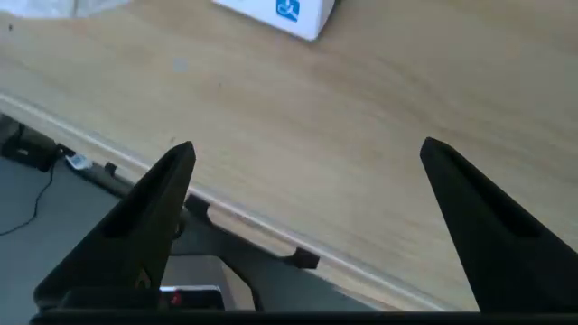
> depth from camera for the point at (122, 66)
Approx. 21.1 cm.
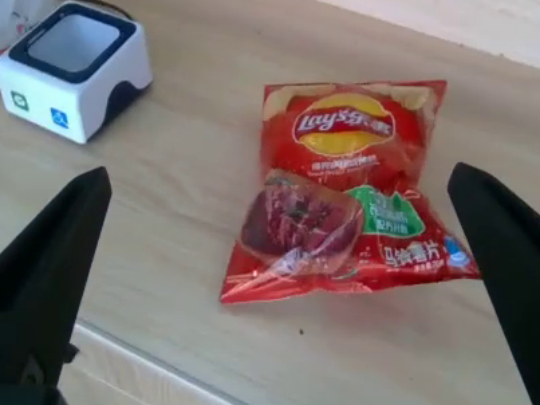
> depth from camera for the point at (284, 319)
Approx. 31.6 cm.
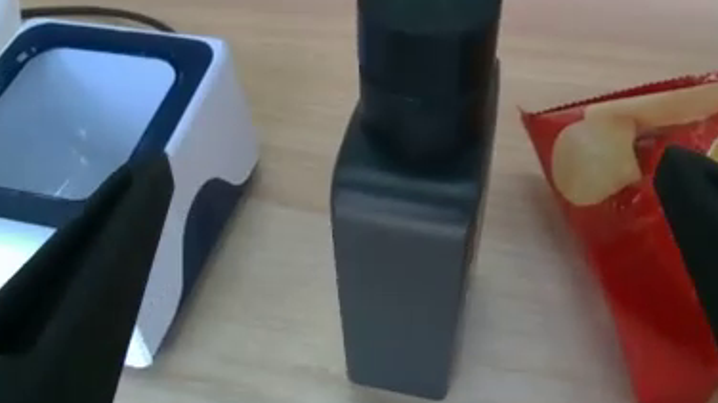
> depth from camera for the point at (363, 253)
Approx. 15.1 cm.
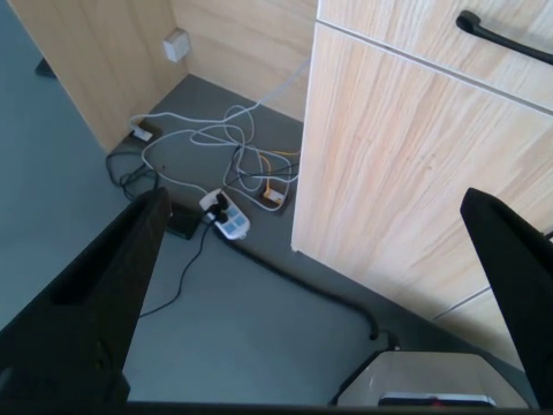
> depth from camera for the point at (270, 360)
Approx. 95.2 cm.
